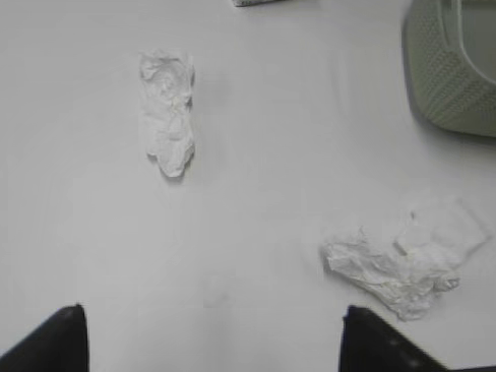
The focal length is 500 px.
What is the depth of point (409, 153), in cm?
41.9
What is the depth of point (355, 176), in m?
0.40
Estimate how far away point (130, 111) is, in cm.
40.4
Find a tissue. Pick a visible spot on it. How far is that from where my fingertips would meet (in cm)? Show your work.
Where the fingertips would meet: at (214, 357), depth ≈ 12.0 cm
Tissue: at (166, 71), depth ≈ 39.7 cm
Forward = object depth - fingertip depth = 39.7 - 12.0 = 27.7 cm
Right of the fingertips ≈ -3.2 cm
Down from the fingertips ≈ -14.5 cm
Distance = √(forward² + right² + down²) = √(27.7² + (-3.2)² + (-14.5)²) = 31.4 cm
